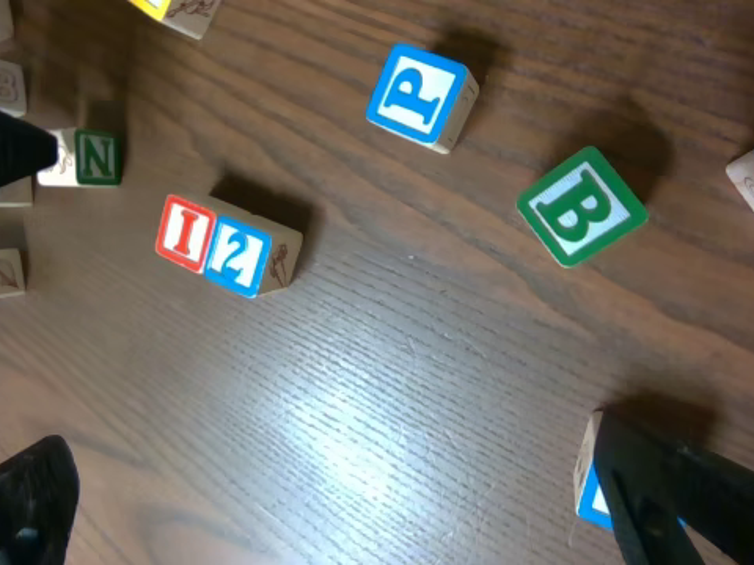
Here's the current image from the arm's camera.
Does the block at <424, 96> measure less than 2 cm from side to side?
no

I'd like the distance from the camera to the block at <424, 96>. [cm] A rough figure will do. Reply in plain English.
Roughly 18 cm from the viewpoint.

